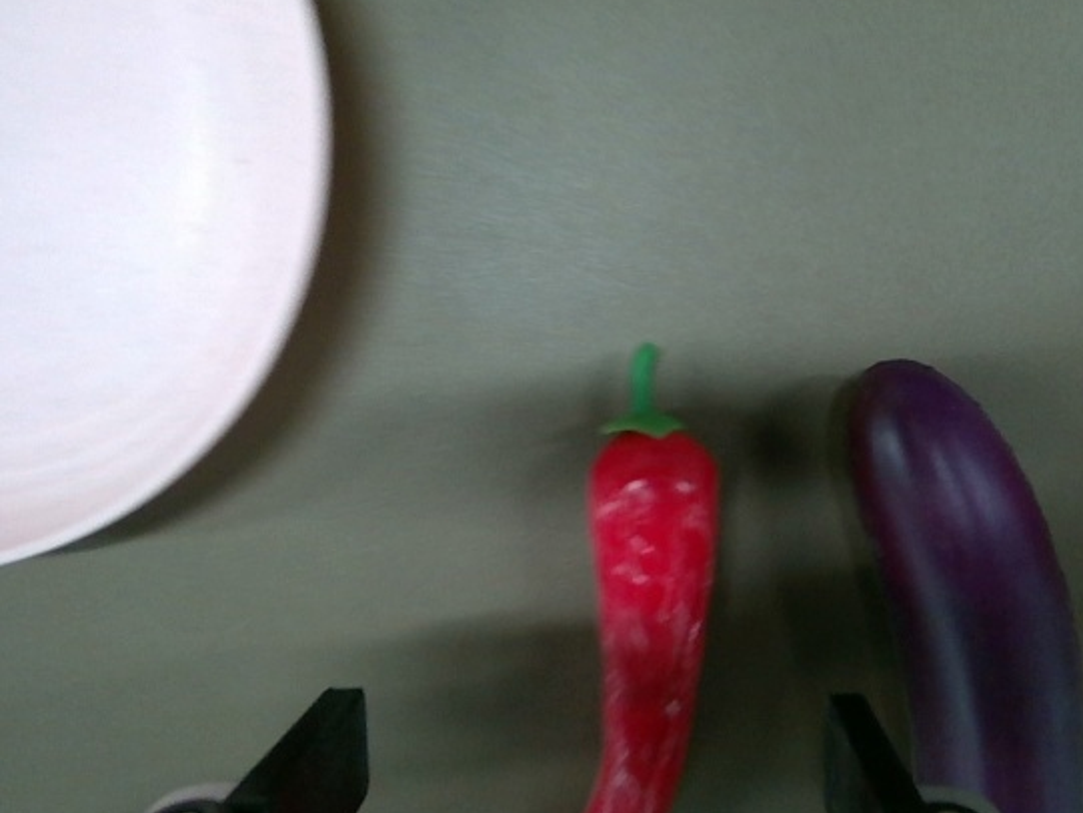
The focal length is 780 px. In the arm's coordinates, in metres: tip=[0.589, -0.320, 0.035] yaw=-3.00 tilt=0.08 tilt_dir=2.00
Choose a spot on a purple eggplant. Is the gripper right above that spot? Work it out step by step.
Purple eggplant: at (971, 589)
Where the gripper would land: (601, 666)
Gap right in the image ≈ 0.084 m
Gap up in the image ≈ 0.020 m
Image right, in the arm's axes = (cos(yaw), sin(yaw)) = (cos(-3.00), sin(-3.00)) = (-0.990, -0.141)
Image up, in the arm's axes = (-sin(yaw), cos(yaw)) = (0.141, -0.990)
Move = gap right × image right + gap up × image up = 0.084 × (-0.990, -0.141) + 0.020 × (0.141, -0.990) = (-0.080, -0.032) m
Goal = tip + move = (0.589, -0.320) + (-0.080, -0.032) = (0.509, -0.352) m
Length of the move = √((-0.080)² + (-0.032)²) = 0.086 m
Lined up (within 0.02 m)? 0.086 ≥ 0.02, so no
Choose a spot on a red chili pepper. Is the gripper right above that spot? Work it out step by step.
Red chili pepper: at (653, 605)
Where the gripper would land: (601, 666)
Gap right in the image ≈ 0.013 m
Gap up in the image ≈ 0.017 m
Image right, in the arm's axes = (cos(yaw), sin(yaw)) = (cos(-3.00), sin(-3.00)) = (-0.990, -0.141)
Image up, in the arm's axes = (-sin(yaw), cos(yaw)) = (0.141, -0.990)
Move = gap right × image right + gap up × image up = 0.013 × (-0.990, -0.141) + 0.017 × (0.141, -0.990) = (-0.010, -0.019) m
Goal = tip + move = (0.589, -0.320) + (-0.010, -0.019) = (0.579, -0.339) m
Length of the move = √((-0.010)² + (-0.019)²) = 0.021 m
Lined up (within 0.02 m)? 0.021 ≥ 0.02, so no
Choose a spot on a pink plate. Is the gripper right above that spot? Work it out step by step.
Pink plate: at (119, 227)
Where the gripper would land: (601, 666)
Gap right in the image ≈ -0.109 m
Gap up in the image ≈ 0.104 m
Image right, in the arm's axes = (cos(yaw), sin(yaw)) = (cos(-3.00), sin(-3.00)) = (-0.990, -0.141)
Image up, in the arm's axes = (-sin(yaw), cos(yaw)) = (0.141, -0.990)
Move = gap right × image right + gap up × image up = -0.109 × (-0.990, -0.141) + 0.104 × (0.141, -0.990) = (0.123, -0.088) m
Goal = tip + move = (0.589, -0.320) + (0.123, -0.088) = (0.712, -0.408) m
Length of the move = √(0.123² + (-0.088)²) = 0.151 m
Lined up (within 0.02 m)? 0.151 ≥ 0.02, so no
